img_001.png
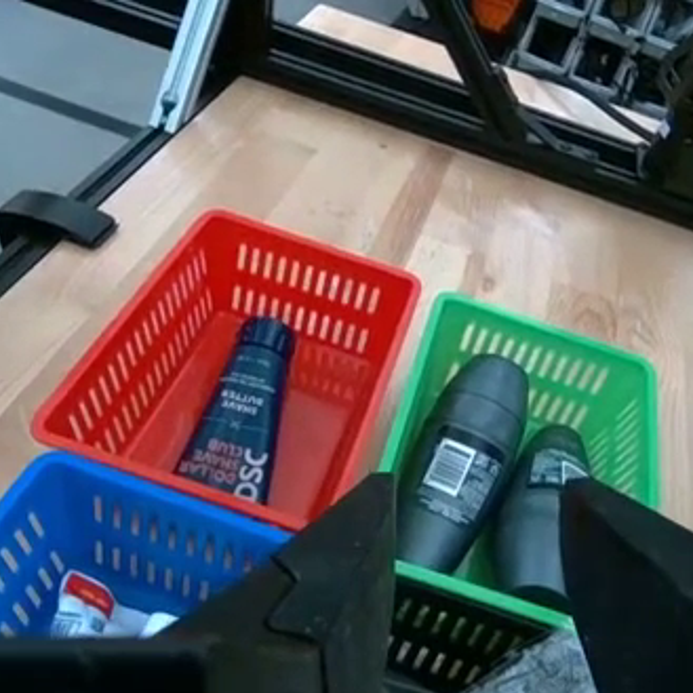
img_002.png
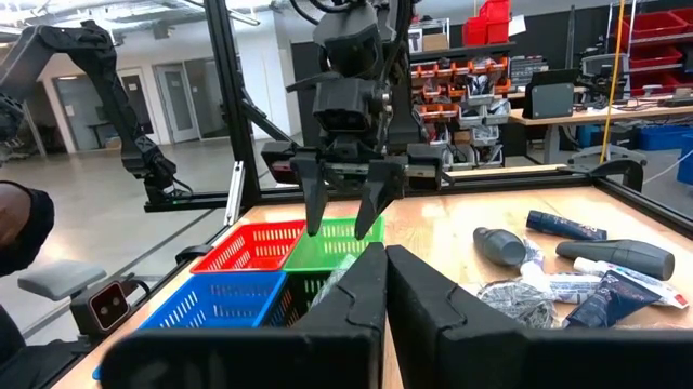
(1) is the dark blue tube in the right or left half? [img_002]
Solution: right
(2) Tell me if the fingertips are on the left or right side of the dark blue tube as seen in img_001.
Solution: right
